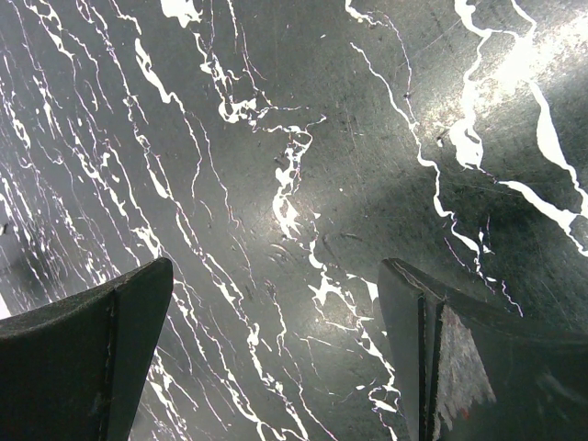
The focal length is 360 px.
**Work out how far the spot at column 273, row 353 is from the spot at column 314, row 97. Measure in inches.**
It's about 6.9 in.

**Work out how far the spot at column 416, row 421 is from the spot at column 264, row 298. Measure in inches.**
It's about 5.9 in.

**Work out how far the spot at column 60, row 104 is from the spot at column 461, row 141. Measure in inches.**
It's about 14.4 in.

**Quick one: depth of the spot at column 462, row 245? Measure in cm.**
I'd estimate 16.2 cm.

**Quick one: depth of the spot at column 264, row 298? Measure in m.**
Estimated at 0.248 m.

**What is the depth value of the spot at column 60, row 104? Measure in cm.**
About 34.7 cm from the camera.

